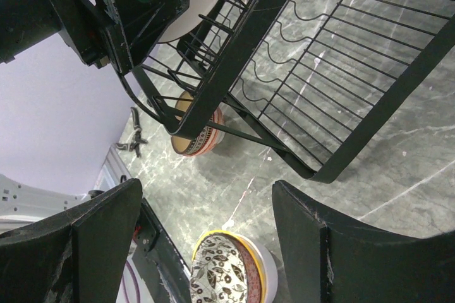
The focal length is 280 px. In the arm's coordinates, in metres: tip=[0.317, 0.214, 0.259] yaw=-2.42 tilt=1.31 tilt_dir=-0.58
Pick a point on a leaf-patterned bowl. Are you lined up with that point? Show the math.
Leaf-patterned bowl: pixel (224, 279)
Going straight down, the gripper lands at: (367, 215)
Error right in the image ≈ -0.188 m
Error up in the image ≈ -0.079 m
Image right, in the arm's axes = (cos(yaw), sin(yaw)) = (cos(-2.42), sin(-2.42)) = (-0.751, -0.661)
Image up, in the arm's axes = (-sin(yaw), cos(yaw)) = (0.661, -0.751)
Move = error right × image right + error up × image up = -0.188 × (-0.751, -0.661) + (-0.079) × (0.661, -0.751) = (0.089, 0.184) m
New position = tip + move = (0.317, 0.214) + (0.089, 0.184) = (0.406, 0.398) m
Length of the move = √(0.089² + 0.184²) = 0.204 m
Lined up (within 0.02 m)? 0.204 ≥ 0.02, so no
